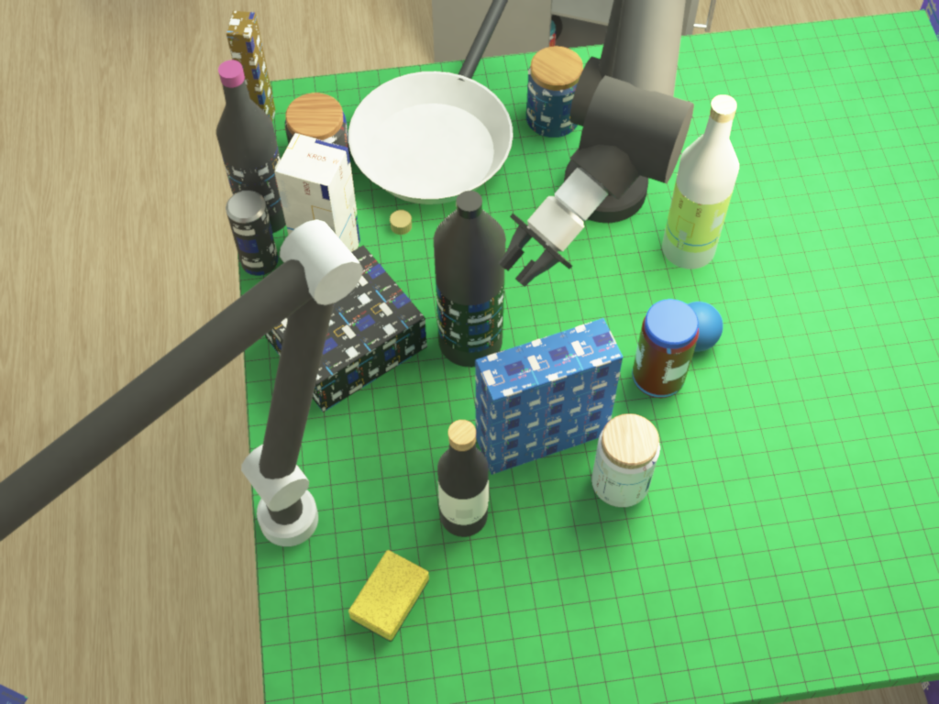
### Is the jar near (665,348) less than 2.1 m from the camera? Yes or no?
Yes

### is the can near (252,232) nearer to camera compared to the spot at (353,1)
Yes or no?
Yes

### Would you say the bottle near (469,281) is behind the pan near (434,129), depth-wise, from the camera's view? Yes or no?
No

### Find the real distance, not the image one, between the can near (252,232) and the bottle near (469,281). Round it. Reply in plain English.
About 0.3 m, straight-line.

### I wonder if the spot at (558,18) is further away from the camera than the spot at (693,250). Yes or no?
Yes

